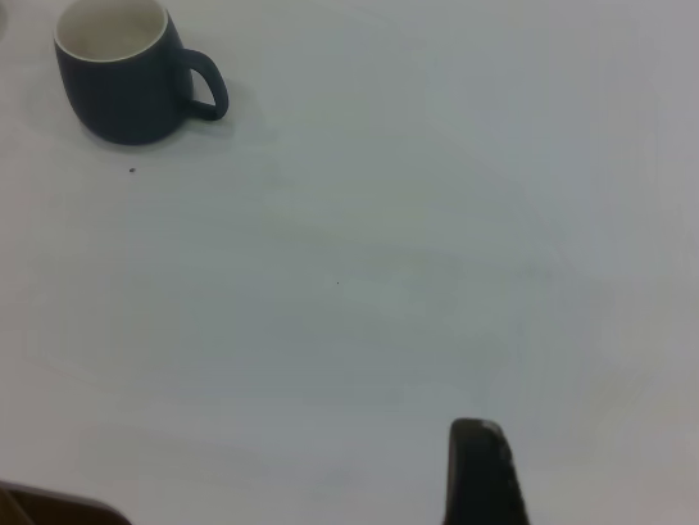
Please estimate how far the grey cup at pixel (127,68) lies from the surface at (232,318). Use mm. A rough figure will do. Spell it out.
one hundred eighty-six millimetres
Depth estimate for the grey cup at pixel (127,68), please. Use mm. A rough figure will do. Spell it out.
five hundred thirty-five millimetres
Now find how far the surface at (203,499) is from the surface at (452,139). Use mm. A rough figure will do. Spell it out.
three hundred twenty-six millimetres
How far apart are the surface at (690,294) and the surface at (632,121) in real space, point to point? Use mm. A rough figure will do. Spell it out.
one hundred fifty-seven millimetres
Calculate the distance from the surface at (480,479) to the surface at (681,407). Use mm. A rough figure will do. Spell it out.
four hundred forty millimetres
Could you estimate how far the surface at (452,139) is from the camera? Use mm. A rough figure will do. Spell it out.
six hundred twelve millimetres
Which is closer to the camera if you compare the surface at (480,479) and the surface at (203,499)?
the surface at (480,479)
